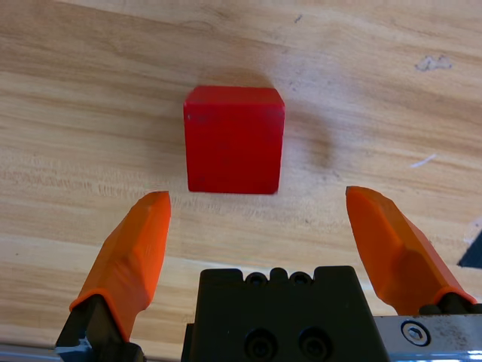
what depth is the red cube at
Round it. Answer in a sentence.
The red cube is at a depth of 0.12 m.
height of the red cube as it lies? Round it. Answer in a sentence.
The red cube stands 0.04 m high.
